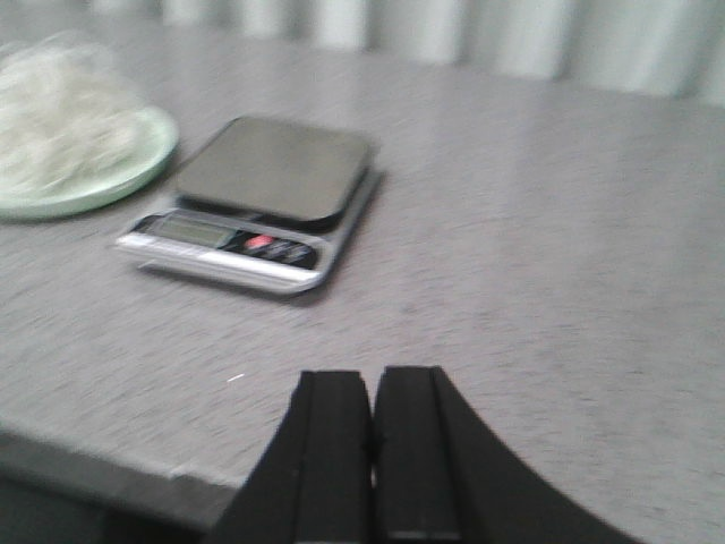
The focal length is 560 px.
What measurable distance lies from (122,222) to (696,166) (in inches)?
21.53

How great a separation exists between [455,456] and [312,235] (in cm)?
32.2

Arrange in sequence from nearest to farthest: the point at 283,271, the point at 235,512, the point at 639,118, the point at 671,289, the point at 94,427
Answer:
1. the point at 235,512
2. the point at 94,427
3. the point at 283,271
4. the point at 671,289
5. the point at 639,118

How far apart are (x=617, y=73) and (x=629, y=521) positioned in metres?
0.616

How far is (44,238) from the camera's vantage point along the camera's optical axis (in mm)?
417

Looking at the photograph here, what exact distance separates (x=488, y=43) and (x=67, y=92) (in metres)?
0.528

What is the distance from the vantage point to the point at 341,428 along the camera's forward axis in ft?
0.308

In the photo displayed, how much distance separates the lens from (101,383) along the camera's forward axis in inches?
12.47

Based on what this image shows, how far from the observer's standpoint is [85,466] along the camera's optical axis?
0.293m

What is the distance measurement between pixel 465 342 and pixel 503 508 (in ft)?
0.953

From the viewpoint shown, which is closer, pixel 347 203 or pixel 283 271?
pixel 283 271

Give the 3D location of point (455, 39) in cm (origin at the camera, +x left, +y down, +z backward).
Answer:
(-13.0, -29.3, -74.9)

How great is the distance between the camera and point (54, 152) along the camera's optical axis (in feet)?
1.427

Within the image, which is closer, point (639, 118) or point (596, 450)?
point (596, 450)

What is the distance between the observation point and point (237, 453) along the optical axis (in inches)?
11.29

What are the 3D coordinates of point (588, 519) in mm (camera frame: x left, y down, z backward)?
(-28, 32, -69)

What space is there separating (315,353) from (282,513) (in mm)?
271

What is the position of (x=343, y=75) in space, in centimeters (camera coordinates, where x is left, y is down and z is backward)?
(1.9, -23.4, -71.5)

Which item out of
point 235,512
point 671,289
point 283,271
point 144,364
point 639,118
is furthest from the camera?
point 639,118

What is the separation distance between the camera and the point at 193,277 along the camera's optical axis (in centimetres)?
39.0

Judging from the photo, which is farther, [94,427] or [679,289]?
[679,289]

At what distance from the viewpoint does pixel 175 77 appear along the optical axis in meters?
0.678

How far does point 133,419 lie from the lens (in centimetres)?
29.9
